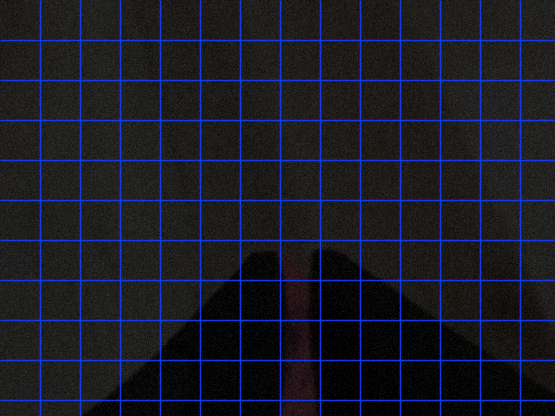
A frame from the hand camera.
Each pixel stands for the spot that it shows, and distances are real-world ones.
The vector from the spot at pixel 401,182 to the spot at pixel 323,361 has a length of 0.113 metres.
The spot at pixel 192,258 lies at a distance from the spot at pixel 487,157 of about 0.082 metres.
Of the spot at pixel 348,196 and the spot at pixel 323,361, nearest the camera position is the spot at pixel 323,361.
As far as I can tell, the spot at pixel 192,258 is 0.203 metres from the camera.
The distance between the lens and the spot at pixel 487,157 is 0.197 metres.
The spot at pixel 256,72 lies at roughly 0.220 metres from the camera.
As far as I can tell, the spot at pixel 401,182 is 0.199 metres from the camera.
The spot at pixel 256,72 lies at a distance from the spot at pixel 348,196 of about 0.049 metres.
